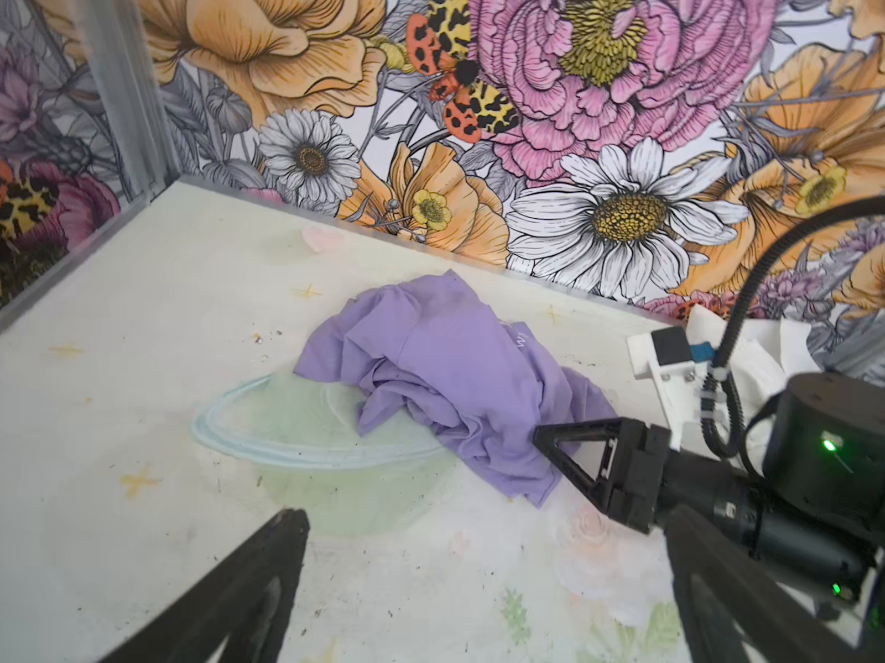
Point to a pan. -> Not in this picture
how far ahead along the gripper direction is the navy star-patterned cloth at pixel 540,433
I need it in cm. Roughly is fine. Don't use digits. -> Not in this picture
